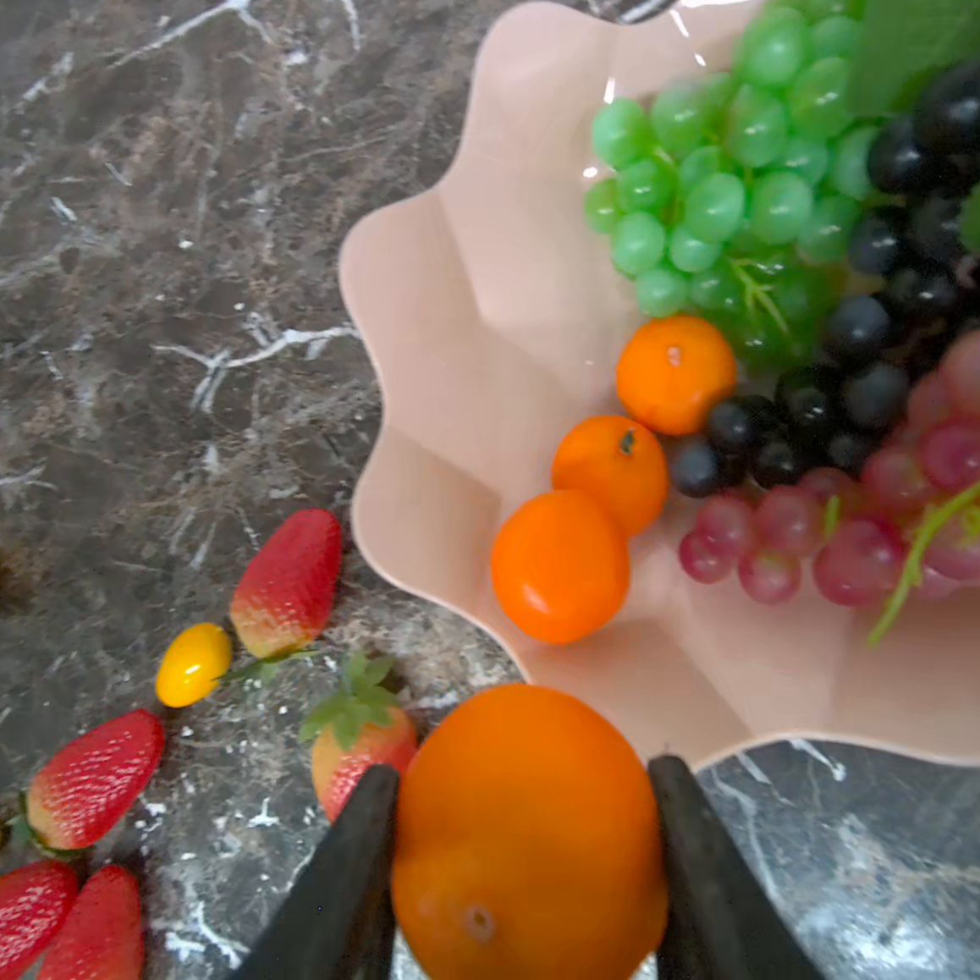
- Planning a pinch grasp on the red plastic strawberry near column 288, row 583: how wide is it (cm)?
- approx. 3.7 centimeters
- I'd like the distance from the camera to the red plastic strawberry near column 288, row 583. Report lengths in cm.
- approx. 23.1 centimeters
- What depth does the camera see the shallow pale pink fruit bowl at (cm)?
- approx. 23.1 centimeters
